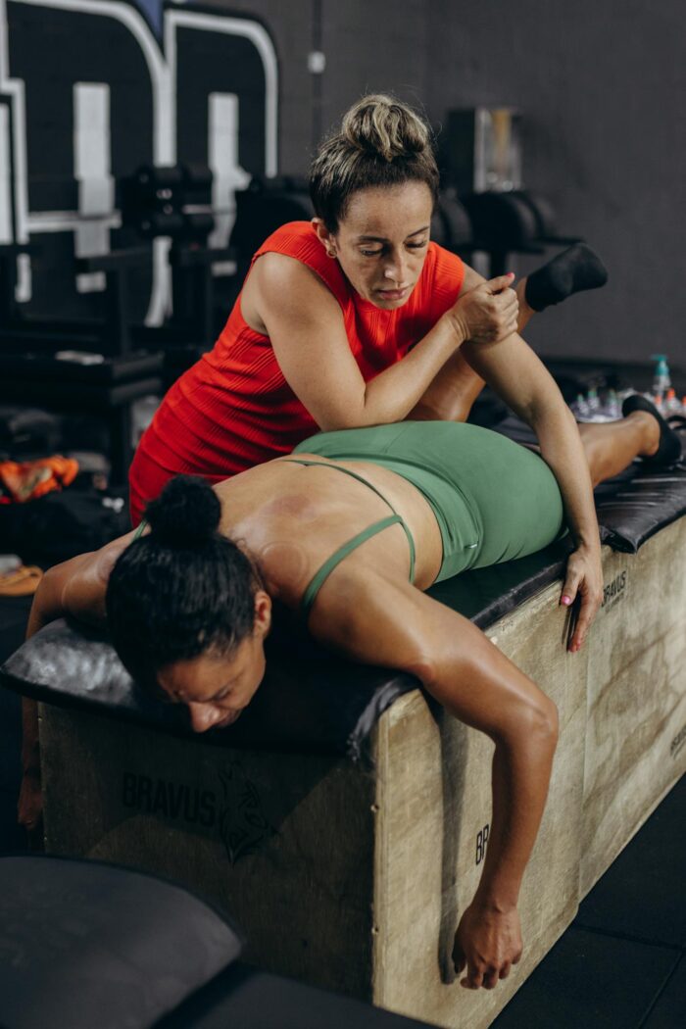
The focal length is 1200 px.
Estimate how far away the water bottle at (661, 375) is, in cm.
402.3
